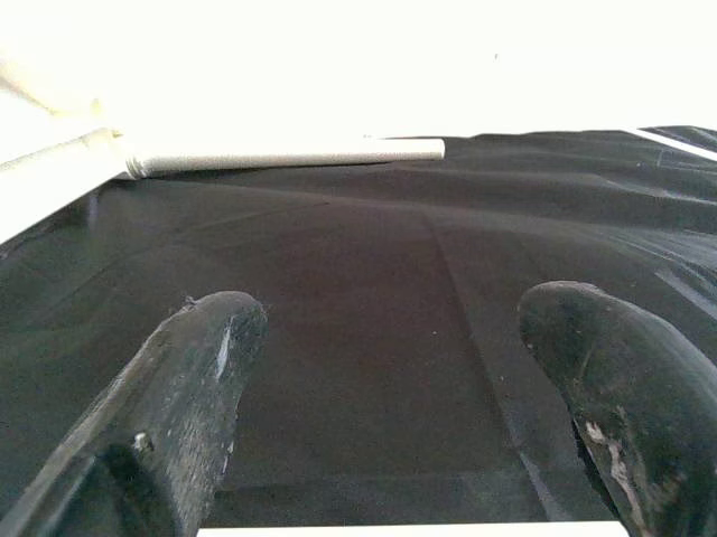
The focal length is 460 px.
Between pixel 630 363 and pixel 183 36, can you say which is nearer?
pixel 630 363

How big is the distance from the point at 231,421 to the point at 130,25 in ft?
2.12

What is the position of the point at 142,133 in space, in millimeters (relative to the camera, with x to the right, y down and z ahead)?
(-297, -177, 625)

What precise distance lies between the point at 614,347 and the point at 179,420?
2.68 inches

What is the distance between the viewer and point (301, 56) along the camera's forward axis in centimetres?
61.4

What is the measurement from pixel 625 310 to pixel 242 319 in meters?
0.07

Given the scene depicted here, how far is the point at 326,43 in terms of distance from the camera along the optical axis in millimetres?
617

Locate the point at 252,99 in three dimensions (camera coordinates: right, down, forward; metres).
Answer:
(-0.146, -0.227, 0.631)

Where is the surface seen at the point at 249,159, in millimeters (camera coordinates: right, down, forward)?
(-155, -146, 648)

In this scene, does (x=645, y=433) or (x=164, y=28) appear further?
(x=164, y=28)

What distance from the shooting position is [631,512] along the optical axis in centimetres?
6.7

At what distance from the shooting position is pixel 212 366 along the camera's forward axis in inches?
2.85

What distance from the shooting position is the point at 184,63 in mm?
598

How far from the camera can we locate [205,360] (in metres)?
0.07

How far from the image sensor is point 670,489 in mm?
61

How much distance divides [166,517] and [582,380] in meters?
0.07

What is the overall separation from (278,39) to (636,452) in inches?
25.17

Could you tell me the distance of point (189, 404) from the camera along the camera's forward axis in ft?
0.21

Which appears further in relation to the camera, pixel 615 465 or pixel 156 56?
pixel 156 56

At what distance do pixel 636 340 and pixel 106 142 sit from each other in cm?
69.7

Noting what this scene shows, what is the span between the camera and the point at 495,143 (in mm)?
720
